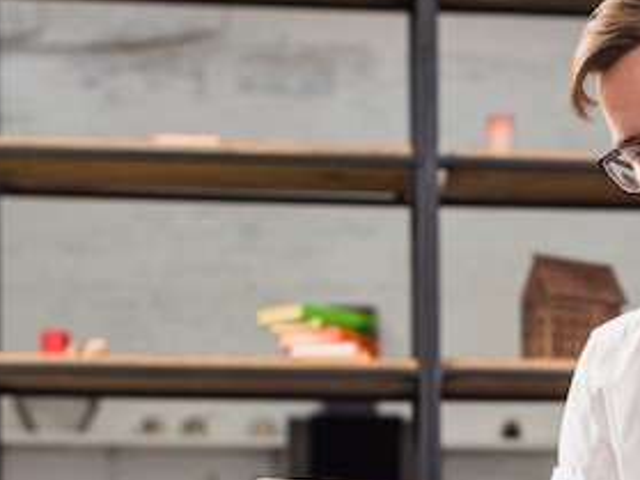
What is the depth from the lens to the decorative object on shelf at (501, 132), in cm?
393.9
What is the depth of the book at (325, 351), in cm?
379.1
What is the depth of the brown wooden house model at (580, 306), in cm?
388.7
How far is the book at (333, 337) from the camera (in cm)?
380.5
